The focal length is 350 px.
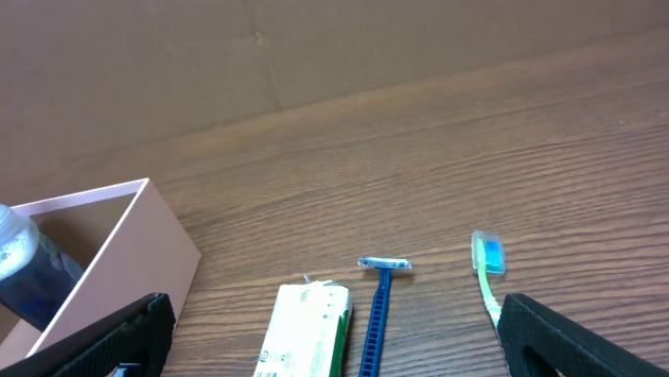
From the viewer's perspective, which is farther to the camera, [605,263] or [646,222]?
[646,222]

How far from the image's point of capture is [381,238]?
0.327 m

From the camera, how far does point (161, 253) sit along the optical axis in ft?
0.959

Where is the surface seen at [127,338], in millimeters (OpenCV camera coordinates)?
(-47, 34, 77)

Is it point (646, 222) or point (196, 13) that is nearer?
point (646, 222)

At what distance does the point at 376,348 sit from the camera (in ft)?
0.769

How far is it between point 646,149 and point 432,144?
210 mm

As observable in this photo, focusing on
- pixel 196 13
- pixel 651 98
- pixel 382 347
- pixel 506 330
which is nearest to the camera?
pixel 506 330

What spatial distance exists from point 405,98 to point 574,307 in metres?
0.391

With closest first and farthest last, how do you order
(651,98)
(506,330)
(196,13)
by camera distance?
1. (506,330)
2. (651,98)
3. (196,13)

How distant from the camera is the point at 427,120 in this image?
0.482m

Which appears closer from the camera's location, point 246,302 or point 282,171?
point 246,302

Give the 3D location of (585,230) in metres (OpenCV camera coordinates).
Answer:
(0.208, 0.035, 0.285)

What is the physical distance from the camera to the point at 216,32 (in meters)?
0.535

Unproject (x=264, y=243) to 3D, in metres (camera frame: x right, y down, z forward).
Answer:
(-0.073, 0.057, 0.356)

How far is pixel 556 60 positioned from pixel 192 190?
1.933ft

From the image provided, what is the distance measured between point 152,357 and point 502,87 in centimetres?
55.2

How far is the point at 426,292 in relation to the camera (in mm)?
272

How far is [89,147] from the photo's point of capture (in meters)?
0.642

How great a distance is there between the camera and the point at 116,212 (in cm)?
32.0

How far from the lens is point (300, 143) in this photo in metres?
0.509

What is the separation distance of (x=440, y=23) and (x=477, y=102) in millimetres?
152

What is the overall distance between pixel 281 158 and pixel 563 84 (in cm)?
40.9
